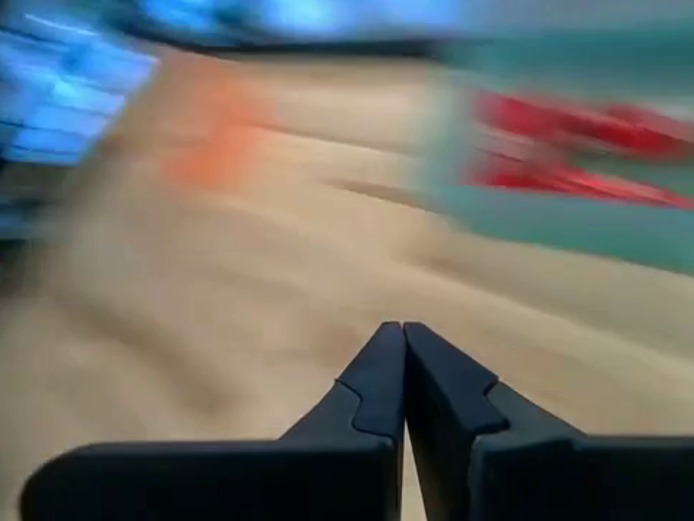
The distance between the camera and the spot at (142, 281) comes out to 509 millimeters.
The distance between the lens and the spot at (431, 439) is 77 millimeters.
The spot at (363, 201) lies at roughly 396 millimeters from the camera.
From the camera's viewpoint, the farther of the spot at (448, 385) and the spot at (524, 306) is the spot at (524, 306).
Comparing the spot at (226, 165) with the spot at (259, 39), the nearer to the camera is the spot at (226, 165).
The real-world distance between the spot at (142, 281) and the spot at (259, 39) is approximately 354 millimeters.
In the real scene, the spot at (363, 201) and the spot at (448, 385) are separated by 331 millimeters, point to point.
